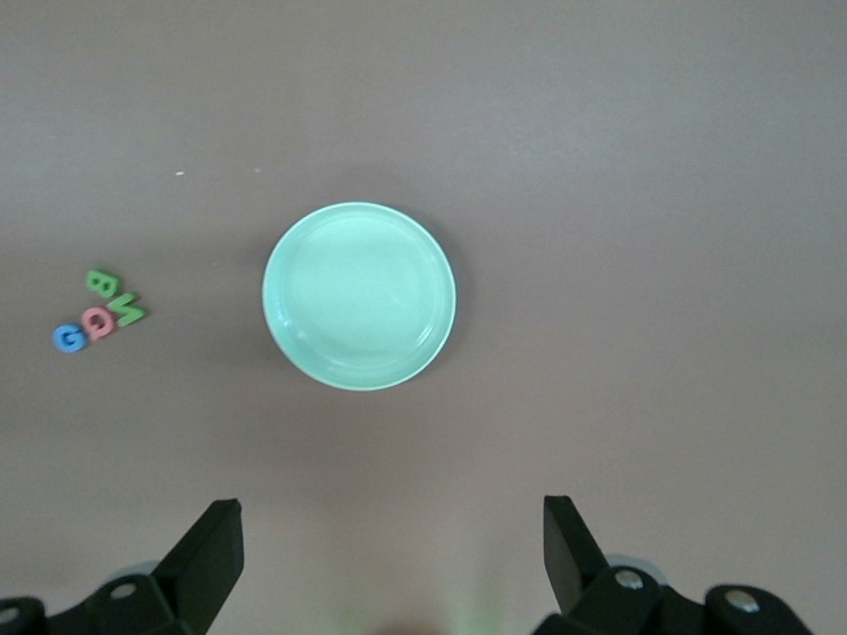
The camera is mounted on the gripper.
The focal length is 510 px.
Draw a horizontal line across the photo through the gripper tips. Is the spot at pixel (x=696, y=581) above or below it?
below
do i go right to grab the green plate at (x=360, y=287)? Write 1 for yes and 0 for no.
0
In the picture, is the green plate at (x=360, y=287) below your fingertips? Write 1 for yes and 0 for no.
0
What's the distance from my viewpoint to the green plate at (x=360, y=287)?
54.6 cm
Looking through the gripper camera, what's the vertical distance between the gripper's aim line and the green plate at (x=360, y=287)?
4.9 cm up
